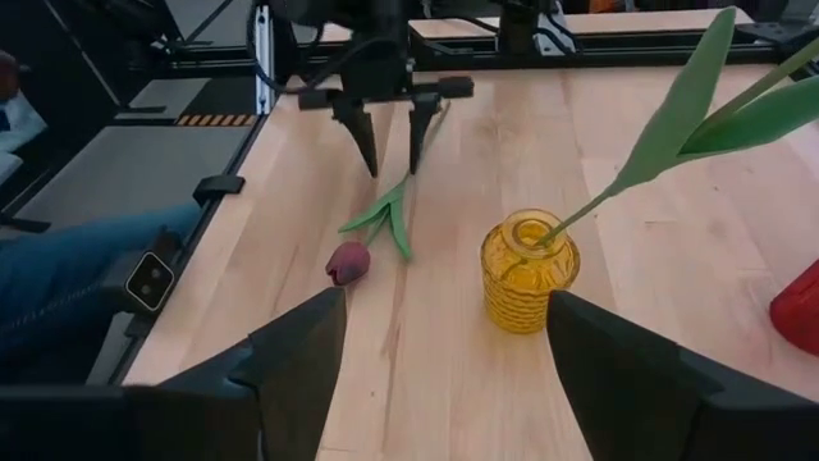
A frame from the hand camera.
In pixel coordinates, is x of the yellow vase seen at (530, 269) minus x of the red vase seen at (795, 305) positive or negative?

Negative.

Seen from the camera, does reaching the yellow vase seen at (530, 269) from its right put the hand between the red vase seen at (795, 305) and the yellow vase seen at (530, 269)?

Yes.

